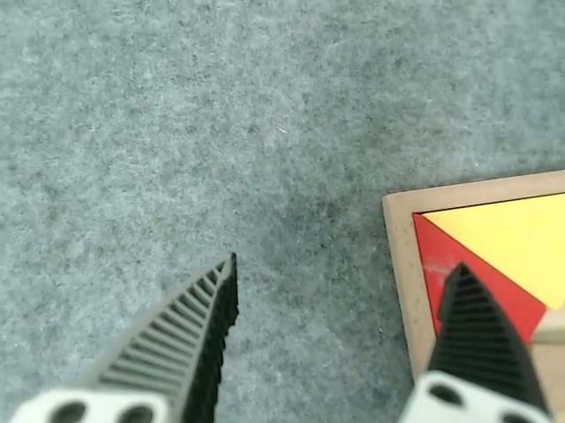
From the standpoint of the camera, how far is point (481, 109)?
0.578 ft

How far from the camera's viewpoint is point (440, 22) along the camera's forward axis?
0.179m

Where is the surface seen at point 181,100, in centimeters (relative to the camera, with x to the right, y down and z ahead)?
(-4.1, -4.7, 17.8)

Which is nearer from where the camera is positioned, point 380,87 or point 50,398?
point 50,398

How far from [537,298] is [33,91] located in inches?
8.80

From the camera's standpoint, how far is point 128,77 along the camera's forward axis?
0.178 metres

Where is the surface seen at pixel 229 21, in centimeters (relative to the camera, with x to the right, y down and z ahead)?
(-2.0, -8.4, 18.1)

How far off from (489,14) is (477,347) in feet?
0.514

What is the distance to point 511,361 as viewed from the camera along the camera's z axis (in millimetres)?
84

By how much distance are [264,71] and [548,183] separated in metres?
0.126

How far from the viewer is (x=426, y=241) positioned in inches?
6.15

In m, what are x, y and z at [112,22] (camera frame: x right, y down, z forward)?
(-0.072, -0.083, 0.181)

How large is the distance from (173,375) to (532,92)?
7.30 inches

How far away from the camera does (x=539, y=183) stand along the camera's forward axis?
0.527ft

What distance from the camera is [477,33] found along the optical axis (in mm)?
179

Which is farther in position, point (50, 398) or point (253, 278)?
point (253, 278)

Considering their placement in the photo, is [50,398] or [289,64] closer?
[50,398]

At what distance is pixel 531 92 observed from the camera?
0.177 meters

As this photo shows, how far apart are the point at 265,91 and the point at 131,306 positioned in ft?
0.356

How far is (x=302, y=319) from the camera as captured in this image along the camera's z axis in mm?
165

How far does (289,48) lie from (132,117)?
76mm
